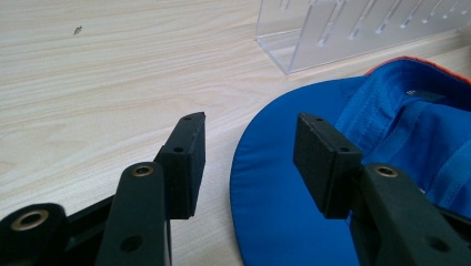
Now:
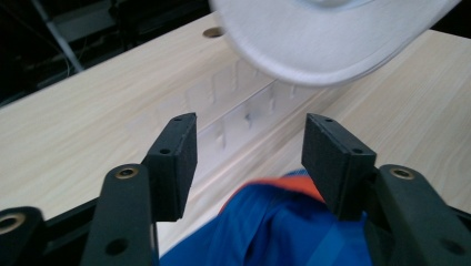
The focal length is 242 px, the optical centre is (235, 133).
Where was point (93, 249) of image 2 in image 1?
on the gripper
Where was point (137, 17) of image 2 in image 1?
out of view
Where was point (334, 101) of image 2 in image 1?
[455, 49]
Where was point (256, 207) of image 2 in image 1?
[396, 88]
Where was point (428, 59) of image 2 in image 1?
out of view
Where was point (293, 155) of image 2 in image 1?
hidden
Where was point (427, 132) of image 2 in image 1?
out of view
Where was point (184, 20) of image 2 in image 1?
out of view
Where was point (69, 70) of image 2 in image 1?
out of view
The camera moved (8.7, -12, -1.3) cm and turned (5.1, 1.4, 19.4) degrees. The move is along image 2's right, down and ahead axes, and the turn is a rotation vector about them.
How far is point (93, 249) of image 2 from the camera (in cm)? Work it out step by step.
In image 1: it moves with the camera, so can't triangulate
Depth ≈ 4.8 cm
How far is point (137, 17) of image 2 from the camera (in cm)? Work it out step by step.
In image 1: out of view, so can't triangulate
Depth ≈ 109.9 cm
